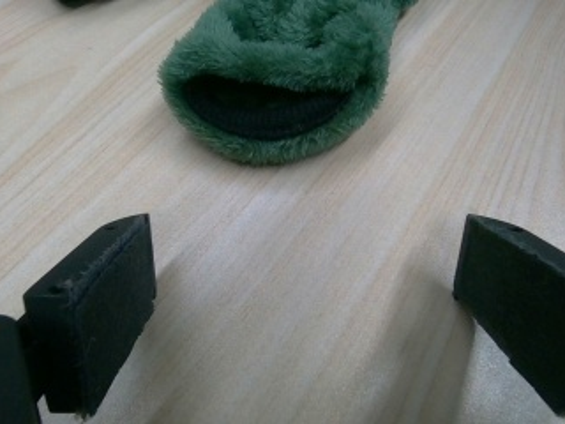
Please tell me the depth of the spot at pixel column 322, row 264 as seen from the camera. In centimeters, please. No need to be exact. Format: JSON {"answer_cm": 11}
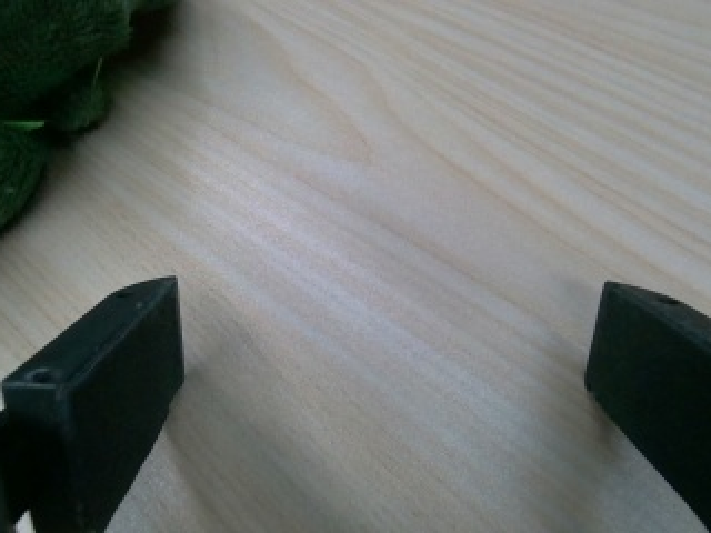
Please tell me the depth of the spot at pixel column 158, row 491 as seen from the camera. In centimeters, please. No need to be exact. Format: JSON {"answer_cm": 9}
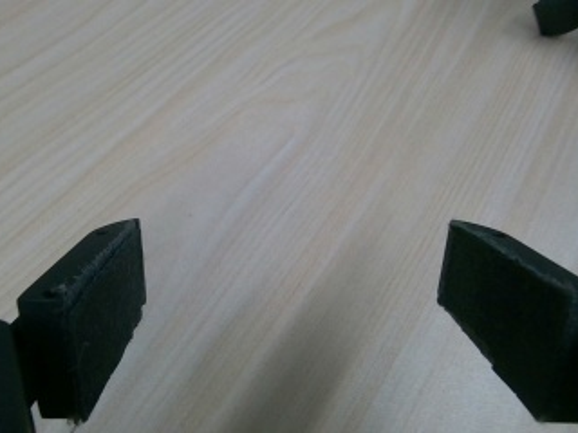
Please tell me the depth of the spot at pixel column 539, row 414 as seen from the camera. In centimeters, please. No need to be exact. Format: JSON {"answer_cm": 7}
